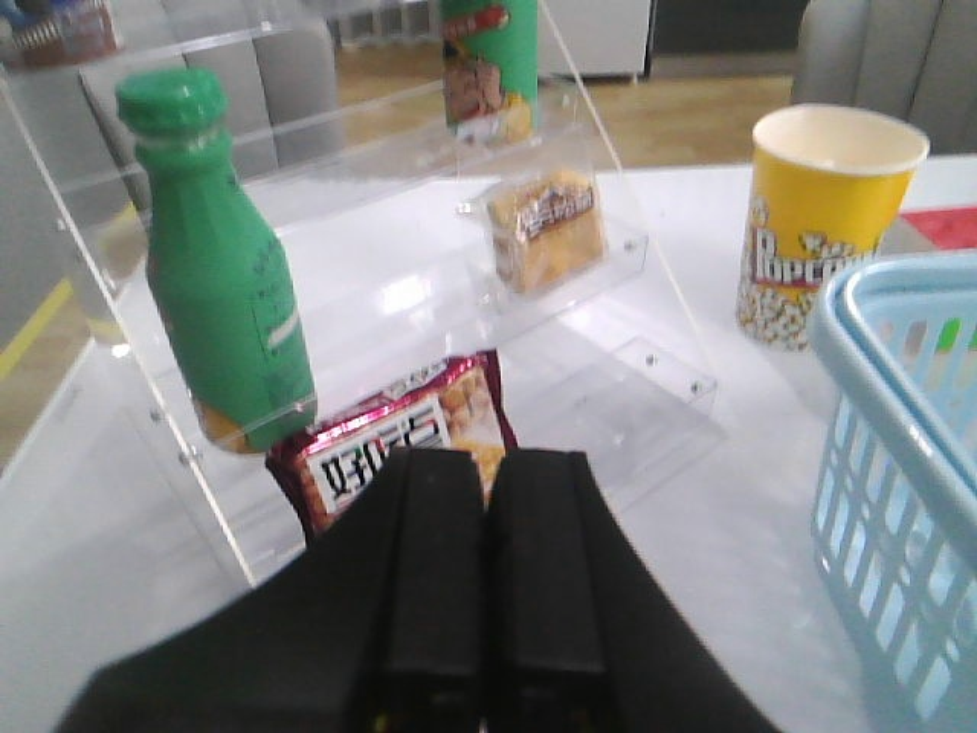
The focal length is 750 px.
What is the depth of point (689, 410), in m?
0.58
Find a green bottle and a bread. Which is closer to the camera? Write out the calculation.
Green bottle: pixel (216, 277), depth ≈ 34.5 cm
Bread: pixel (548, 226), depth ≈ 49.1 cm
Depths: 34.5 < 49.1
Closer to the camera: green bottle
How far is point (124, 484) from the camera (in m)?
0.54
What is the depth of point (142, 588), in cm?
47.1
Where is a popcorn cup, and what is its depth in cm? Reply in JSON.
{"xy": [825, 214], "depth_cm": 53.8}
